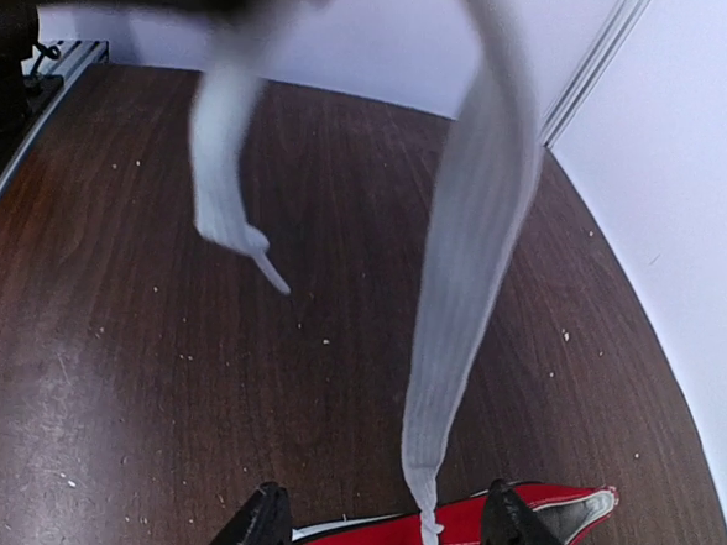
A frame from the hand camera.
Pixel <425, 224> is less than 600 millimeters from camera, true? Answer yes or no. yes
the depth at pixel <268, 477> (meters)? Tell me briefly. Measured from the camera, pixel <268, 477> is 0.220 meters away.
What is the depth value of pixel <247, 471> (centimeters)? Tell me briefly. The range from the camera to pixel <247, 471> is 21.8 centimeters.
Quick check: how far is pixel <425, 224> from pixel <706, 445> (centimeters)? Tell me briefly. The segment joining pixel <425, 224> and pixel <706, 445> has a length of 42.0 centimeters.
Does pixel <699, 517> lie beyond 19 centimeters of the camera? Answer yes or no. yes
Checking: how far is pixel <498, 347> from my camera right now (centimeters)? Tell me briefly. The estimated depth of pixel <498, 347> from the camera is 33.6 centimeters.
